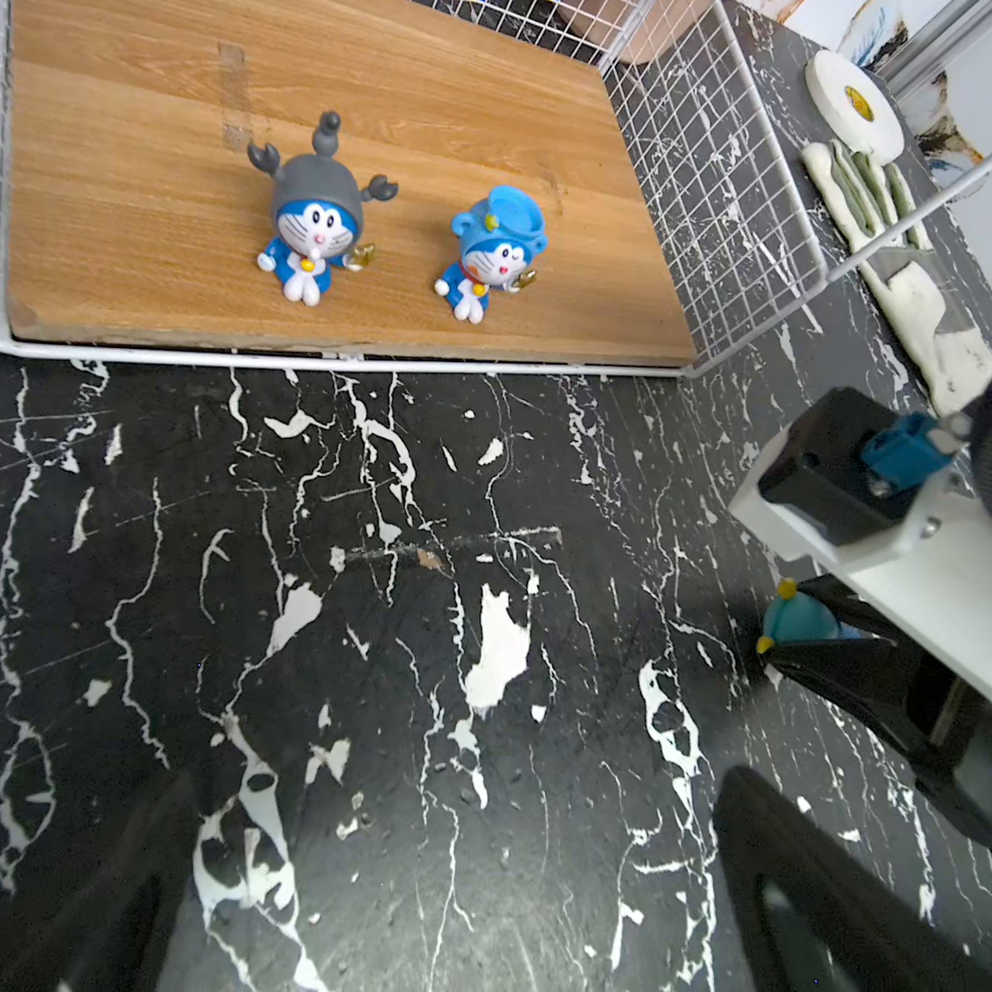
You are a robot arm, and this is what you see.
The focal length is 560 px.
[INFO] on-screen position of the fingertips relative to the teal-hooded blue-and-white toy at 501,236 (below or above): Below
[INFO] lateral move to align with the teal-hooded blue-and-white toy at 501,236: Right 0.015 metres
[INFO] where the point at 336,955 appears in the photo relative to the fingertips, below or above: Below
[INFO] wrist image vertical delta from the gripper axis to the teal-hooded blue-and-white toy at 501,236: Up 0.073 metres
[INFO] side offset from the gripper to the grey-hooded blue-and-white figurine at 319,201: Left 0.042 metres
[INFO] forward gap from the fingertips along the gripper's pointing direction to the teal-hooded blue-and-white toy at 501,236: 0.149 metres
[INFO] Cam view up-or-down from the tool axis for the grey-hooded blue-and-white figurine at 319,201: Up
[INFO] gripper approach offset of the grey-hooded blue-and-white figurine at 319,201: 0.124 metres
